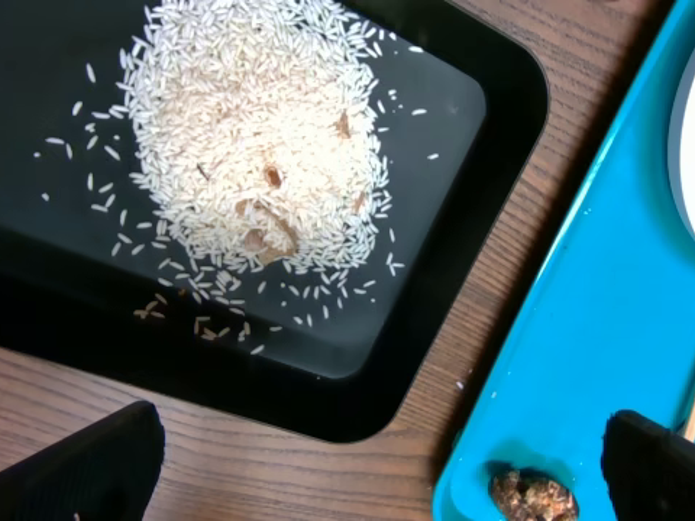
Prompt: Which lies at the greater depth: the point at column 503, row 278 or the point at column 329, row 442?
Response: The point at column 503, row 278 is deeper.

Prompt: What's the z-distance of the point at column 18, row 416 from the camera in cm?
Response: I'd say 24.0 cm.

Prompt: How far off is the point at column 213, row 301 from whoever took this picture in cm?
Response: I'd say 23.0 cm.

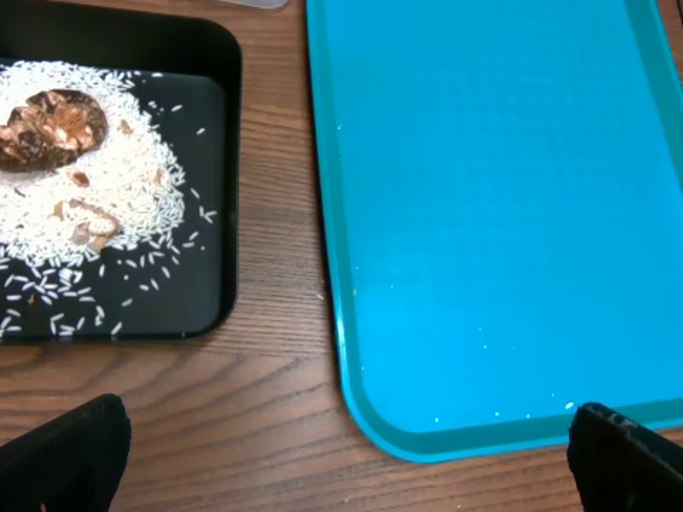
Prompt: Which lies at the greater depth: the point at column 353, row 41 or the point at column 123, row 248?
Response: The point at column 353, row 41 is deeper.

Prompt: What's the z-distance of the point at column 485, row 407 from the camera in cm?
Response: I'd say 27.9 cm.

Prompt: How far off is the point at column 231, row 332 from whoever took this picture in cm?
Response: I'd say 26.4 cm.

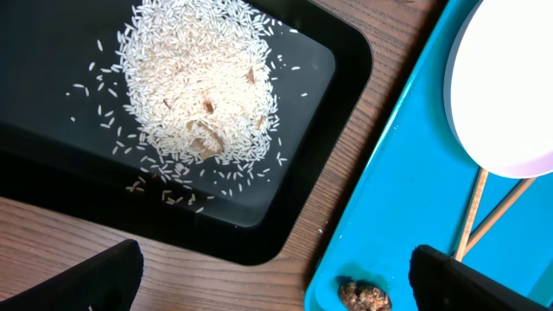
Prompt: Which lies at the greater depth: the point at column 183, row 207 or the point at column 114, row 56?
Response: The point at column 183, row 207 is deeper.

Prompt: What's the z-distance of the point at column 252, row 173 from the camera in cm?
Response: I'd say 23.4 cm.

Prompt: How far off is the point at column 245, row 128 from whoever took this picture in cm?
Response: I'd say 22.1 cm.

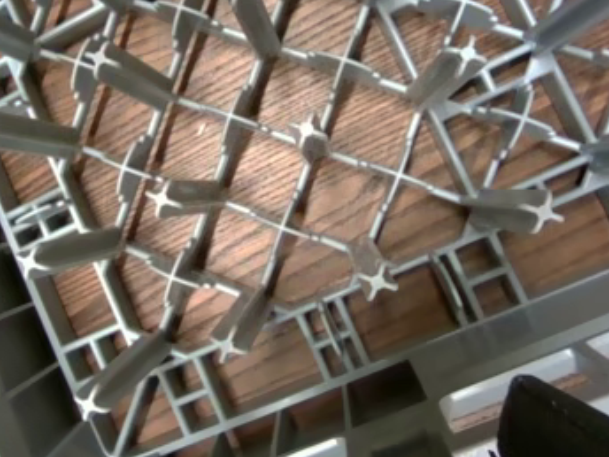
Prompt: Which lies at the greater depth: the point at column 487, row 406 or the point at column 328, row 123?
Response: The point at column 328, row 123 is deeper.

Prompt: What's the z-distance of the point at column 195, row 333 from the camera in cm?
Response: I'd say 27.9 cm.

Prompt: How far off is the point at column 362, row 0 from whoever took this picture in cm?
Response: I'd say 26.3 cm.

